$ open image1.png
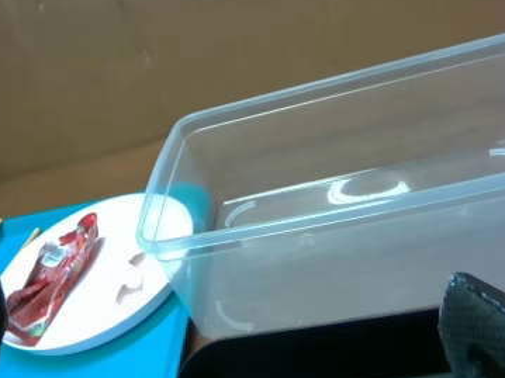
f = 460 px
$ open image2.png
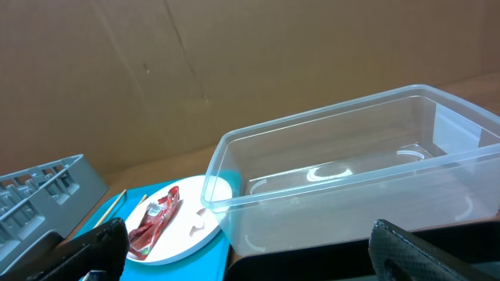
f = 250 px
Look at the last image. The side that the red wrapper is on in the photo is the left.
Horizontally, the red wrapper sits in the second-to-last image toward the left.
